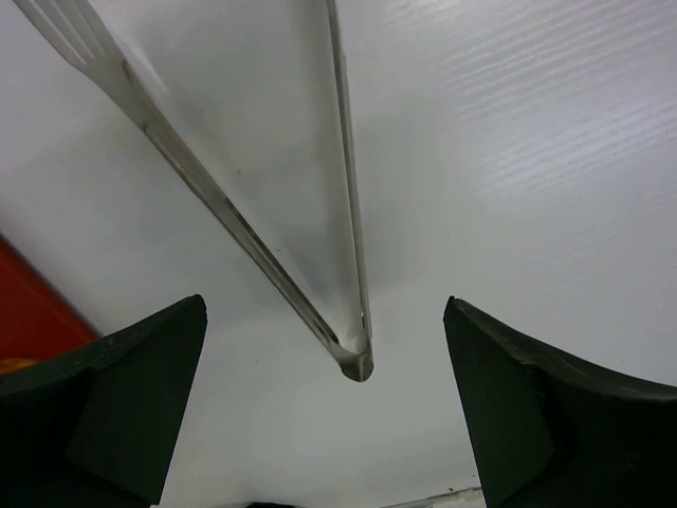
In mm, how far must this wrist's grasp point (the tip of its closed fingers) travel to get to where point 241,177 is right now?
101

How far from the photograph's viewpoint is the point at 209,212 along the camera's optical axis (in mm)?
228

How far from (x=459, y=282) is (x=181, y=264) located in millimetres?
167

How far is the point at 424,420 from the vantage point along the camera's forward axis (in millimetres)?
316

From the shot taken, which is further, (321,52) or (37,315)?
(37,315)

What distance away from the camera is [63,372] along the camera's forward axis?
0.082m

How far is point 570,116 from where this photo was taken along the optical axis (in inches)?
7.75

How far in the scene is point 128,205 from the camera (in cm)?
22.8

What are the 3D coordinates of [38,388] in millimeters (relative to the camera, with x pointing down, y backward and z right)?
(23, -70, -52)

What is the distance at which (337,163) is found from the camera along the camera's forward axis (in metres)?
0.212

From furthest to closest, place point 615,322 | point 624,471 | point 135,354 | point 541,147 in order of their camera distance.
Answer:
point 615,322
point 541,147
point 135,354
point 624,471

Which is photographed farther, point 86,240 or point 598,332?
point 598,332

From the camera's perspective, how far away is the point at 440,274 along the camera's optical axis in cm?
24.6

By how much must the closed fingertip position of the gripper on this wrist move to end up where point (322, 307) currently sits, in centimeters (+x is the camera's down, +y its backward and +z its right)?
(1.5, -11.1, -0.6)

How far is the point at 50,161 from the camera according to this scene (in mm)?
215

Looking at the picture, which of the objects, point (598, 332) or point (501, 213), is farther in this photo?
point (598, 332)

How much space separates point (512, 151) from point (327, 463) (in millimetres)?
285

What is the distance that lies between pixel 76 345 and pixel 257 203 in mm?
169

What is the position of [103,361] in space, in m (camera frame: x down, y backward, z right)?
(0.023, -0.089, -0.052)

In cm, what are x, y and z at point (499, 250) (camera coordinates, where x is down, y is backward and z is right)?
(-0.2, -23.6, 9.0)

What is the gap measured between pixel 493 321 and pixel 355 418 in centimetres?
23.1

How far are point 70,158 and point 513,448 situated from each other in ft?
0.777

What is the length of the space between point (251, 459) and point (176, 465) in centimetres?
6.8

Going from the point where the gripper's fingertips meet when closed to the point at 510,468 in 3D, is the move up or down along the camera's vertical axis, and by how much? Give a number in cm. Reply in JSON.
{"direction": "down", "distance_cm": 2.9}

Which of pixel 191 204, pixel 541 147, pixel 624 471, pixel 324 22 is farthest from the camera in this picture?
pixel 191 204

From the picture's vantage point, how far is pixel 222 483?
368 millimetres

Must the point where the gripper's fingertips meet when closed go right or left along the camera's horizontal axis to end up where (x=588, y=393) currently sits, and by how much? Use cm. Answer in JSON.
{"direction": "right", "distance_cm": 4.4}
